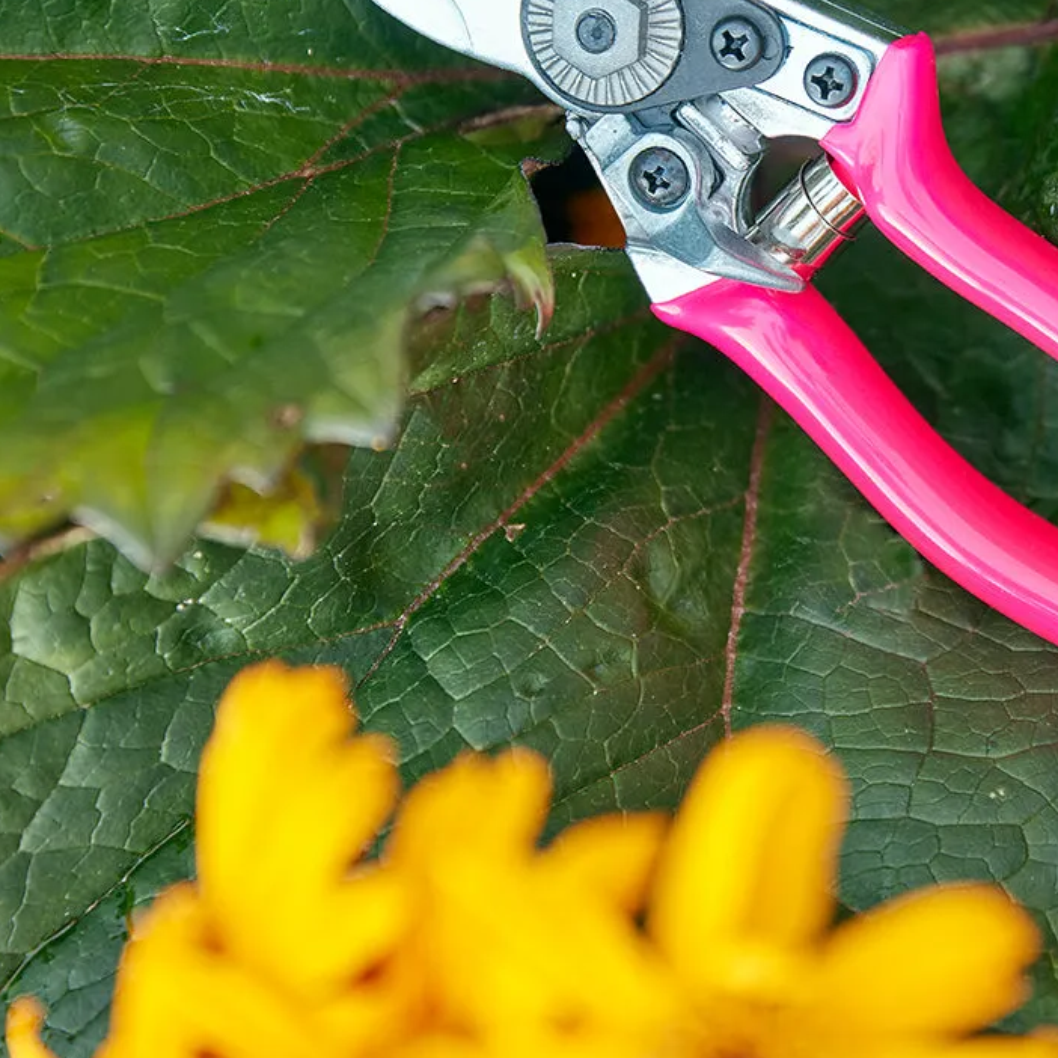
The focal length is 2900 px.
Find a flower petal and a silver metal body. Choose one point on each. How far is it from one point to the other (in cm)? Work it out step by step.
Flower petal: at (303, 829), depth: about 32.6 cm
Silver metal body: at (597, 32), depth: about 39.7 cm
Offset across the image: about 10.1 cm
Depth offset = 39.7 - 32.6 = 7.1 cm
Total distance = sqrt(offset across the image^2 + depth offset^2) = sqrt(10.1^2 + 7.1^2) = 12.3 cm
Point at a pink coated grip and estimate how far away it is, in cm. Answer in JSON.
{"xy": [945, 492], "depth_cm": 40.2}
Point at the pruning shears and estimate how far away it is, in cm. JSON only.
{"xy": [743, 261], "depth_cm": 40.2}
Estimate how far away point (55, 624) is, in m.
0.399
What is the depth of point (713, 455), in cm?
44.4
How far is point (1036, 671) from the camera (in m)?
0.417
